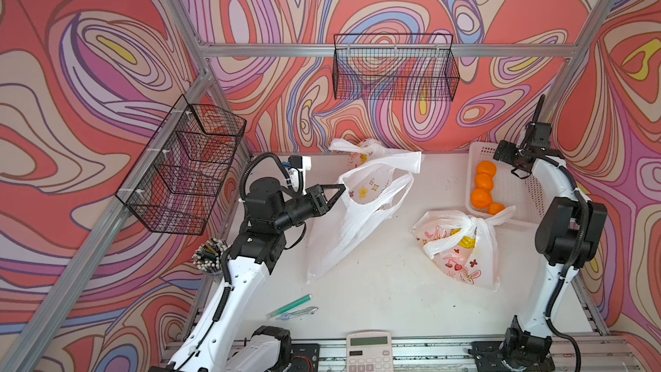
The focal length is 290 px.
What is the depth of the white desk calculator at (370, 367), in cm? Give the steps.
Edges: (346, 367), (393, 367)
True size: about 11.9 cm
Apparent size = 393 - 346 = 47 px
Distance = focal length * true size / apparent size = 290 * 11.9 / 47 = 73.4 cm
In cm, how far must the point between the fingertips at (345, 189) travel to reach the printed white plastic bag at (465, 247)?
39.8
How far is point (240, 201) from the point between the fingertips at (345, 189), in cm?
24.4
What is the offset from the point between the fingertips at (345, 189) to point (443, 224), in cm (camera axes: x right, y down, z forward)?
27.1, 10.6, 13.9
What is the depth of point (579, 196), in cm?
58.2
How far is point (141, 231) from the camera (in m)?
0.697
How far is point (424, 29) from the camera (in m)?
0.896
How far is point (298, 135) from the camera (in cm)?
119.0
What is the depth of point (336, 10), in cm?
85.1
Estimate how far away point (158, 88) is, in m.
0.754
